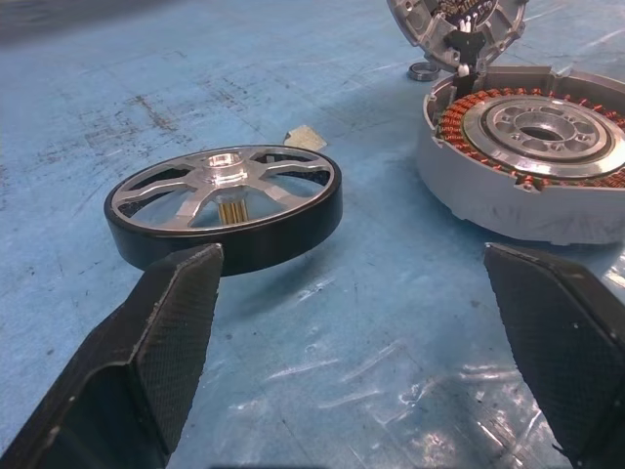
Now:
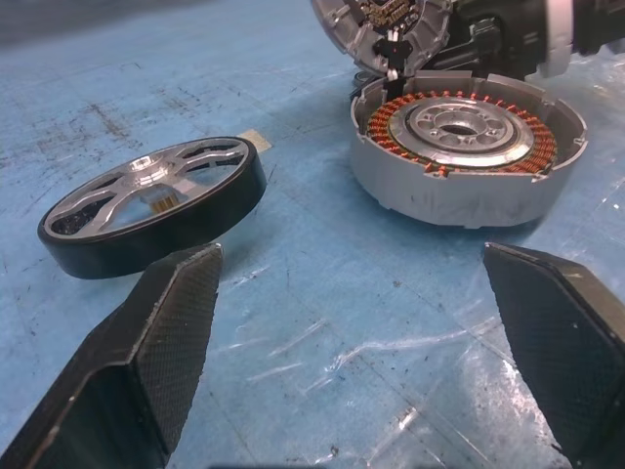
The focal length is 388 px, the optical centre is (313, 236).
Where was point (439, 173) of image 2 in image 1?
[529, 185]
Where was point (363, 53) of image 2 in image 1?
[435, 45]
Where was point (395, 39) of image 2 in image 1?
[467, 30]
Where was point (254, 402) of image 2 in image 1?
[330, 432]
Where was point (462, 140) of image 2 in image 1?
[549, 146]
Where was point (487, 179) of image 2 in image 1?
[582, 193]
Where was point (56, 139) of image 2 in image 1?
[103, 132]
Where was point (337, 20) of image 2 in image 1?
[410, 8]
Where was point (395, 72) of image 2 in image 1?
[466, 67]
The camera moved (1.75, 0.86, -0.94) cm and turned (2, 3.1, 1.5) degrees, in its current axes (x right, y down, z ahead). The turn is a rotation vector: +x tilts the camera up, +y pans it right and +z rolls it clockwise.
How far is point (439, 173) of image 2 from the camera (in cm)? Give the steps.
In image 1: (529, 185)
Lens distortion: small
Without the rotation = (529, 185) rotated by (-2, -3.1, -1.5) degrees = (500, 195)
Parallax in x = 500 - 439 = 61 px
Pixels from centre = 500 - 313 = 187 px
Depth = (focal length * move right - pixels from centre * move ahead) / parallax = (388 * 1.75 - 187 * (-0.94)) / 61 = (679 - (-175.78)) / 61 = 854.78 / 61 = 14.0 cm
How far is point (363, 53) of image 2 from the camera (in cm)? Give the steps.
In image 1: (435, 45)
Lens distortion: small
Without the rotation = (435, 45) rotated by (-2, -3.1, -1.5) degrees = (406, 61)
Parallax in x = 406 - 363 = 43 px
Pixels from centre = 406 - 313 = 93 px
Depth = (focal length * move right - pixels from centre * move ahead) / parallax = (388 * 1.75 - 93 * (-0.94)) / 43 = (679 - (-87.42)) / 43 = 766.42 / 43 = 17.8 cm
